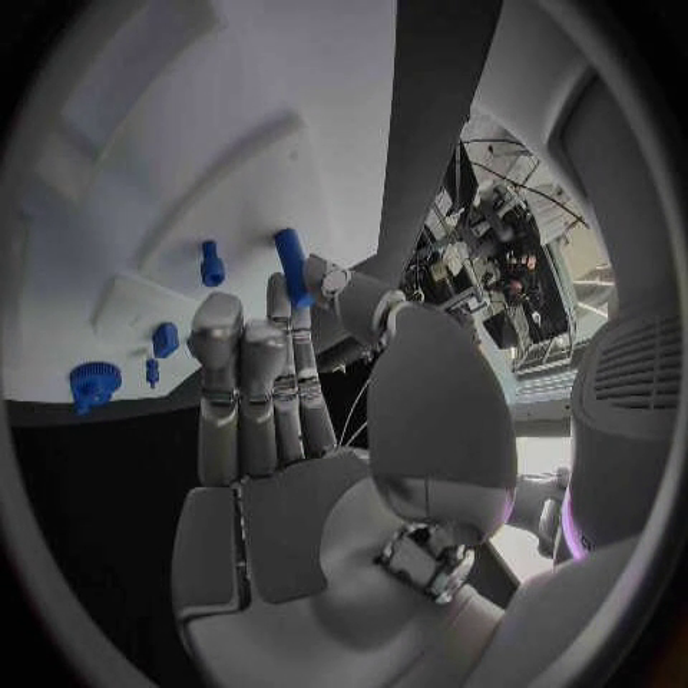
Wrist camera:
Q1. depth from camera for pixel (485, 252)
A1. Approximately 65.5 in.

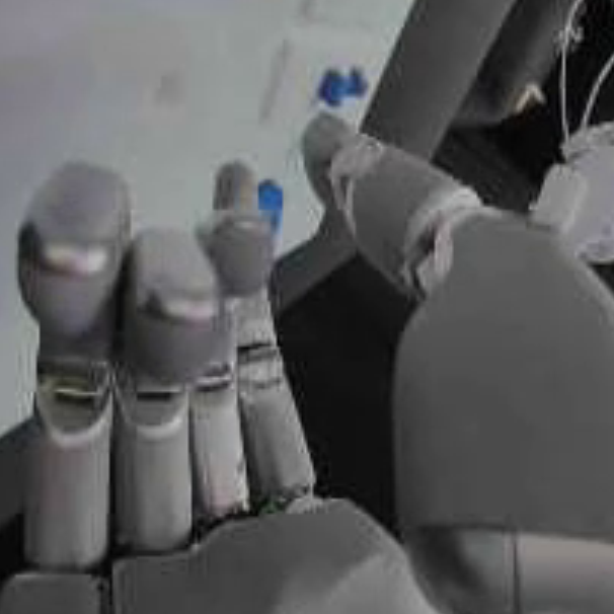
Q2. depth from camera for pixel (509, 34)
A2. Approximately 47.8 in.

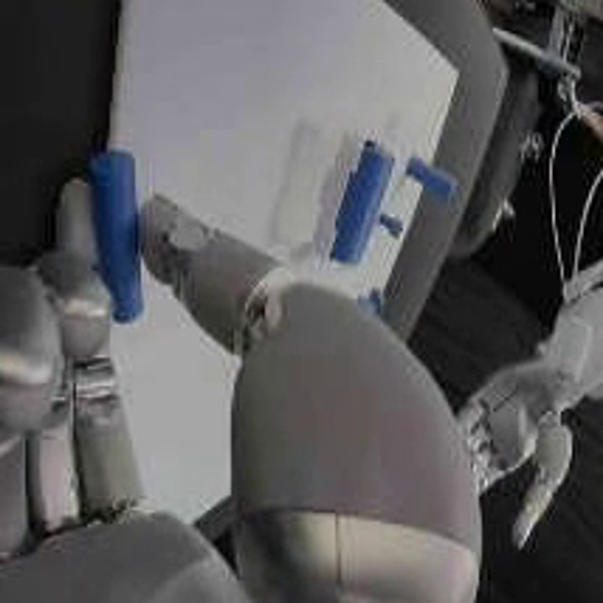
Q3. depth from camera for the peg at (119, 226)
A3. Approximately 4.5 in.

